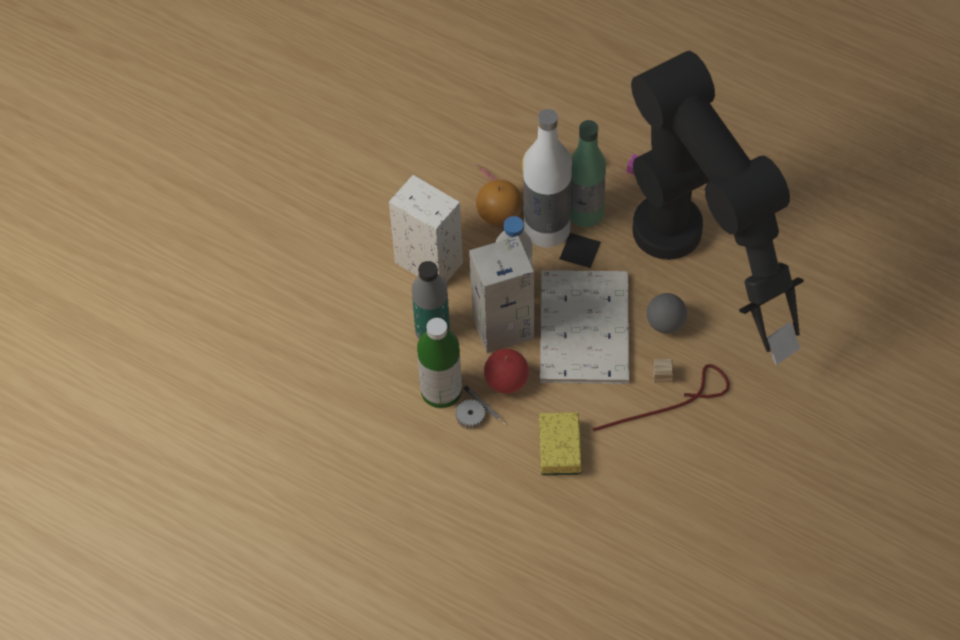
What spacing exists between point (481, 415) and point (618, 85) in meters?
0.693

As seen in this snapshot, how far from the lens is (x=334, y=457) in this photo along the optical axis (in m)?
3.343

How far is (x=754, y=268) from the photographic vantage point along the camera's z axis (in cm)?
326.4

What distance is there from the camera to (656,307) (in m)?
3.405

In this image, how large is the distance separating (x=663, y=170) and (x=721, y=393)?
1.177 ft

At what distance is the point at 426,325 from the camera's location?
3.397 metres

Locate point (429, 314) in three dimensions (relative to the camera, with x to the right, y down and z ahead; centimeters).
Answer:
(-7.8, -0.9, 336.7)

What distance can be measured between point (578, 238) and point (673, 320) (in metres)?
0.243

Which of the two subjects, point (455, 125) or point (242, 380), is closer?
point (242, 380)

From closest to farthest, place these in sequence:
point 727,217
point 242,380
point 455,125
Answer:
point 727,217, point 242,380, point 455,125

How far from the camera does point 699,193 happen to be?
3.590 meters

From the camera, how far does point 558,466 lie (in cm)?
329.3

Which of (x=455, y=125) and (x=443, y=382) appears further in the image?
(x=455, y=125)

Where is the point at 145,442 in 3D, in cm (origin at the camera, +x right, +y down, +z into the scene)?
(-51.8, 19.0, 336.4)

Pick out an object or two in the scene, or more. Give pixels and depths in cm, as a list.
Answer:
- tile (783, 343): 333.0 cm

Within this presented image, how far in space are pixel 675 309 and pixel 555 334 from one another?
7.65 inches

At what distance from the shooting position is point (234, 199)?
3.603 metres

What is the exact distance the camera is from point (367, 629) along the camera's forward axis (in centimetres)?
319.1
